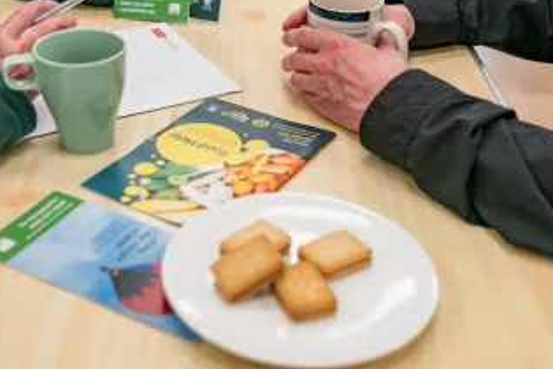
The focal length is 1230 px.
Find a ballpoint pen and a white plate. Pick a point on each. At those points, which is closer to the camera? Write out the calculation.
Ballpoint pen: pixel (46, 16), depth ≈ 114.4 cm
White plate: pixel (359, 296), depth ≈ 88.0 cm
Comparison: 88.0 < 114.4
Closer: white plate
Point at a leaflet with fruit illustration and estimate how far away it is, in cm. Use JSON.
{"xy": [209, 160], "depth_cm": 101.4}
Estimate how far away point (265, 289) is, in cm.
88.0
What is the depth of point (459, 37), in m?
1.214
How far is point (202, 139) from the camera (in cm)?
104.2
